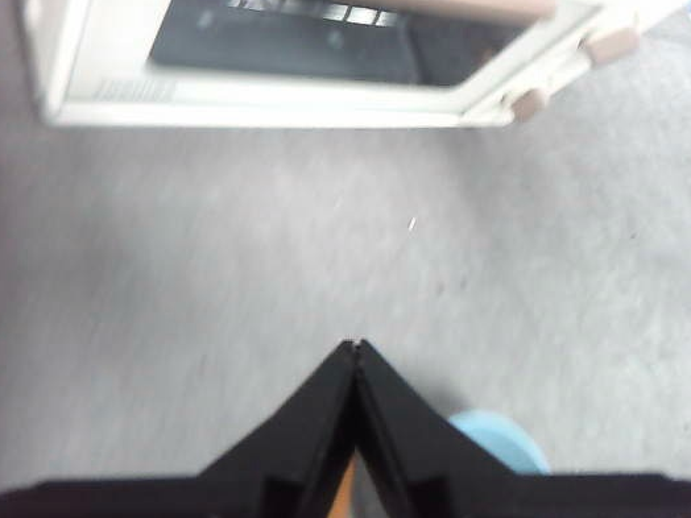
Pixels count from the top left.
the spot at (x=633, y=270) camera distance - 58.3 centimeters
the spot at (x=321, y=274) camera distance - 40.4 centimeters
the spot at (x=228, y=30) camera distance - 29.7 centimeters
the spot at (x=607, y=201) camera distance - 59.8 centimeters
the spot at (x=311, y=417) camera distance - 9.6 centimeters
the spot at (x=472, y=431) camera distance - 38.4 centimeters
